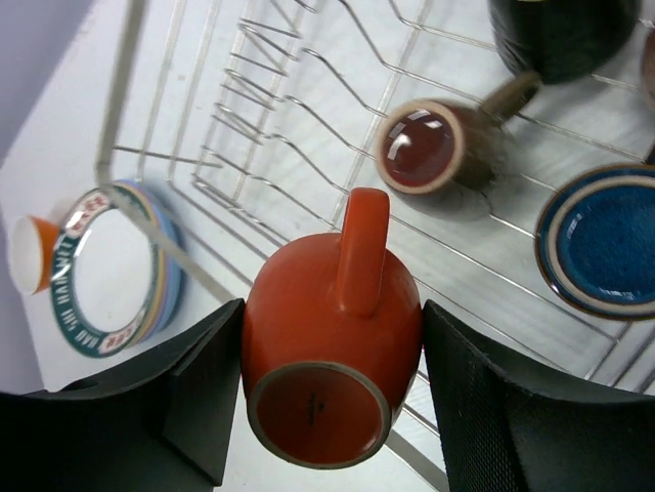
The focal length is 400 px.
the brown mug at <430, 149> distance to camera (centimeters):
17.4
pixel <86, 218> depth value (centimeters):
49.7
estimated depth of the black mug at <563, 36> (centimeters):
17.6
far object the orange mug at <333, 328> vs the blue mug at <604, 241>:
blue mug
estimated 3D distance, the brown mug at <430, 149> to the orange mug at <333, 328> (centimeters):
10.2
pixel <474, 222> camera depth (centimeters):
27.4
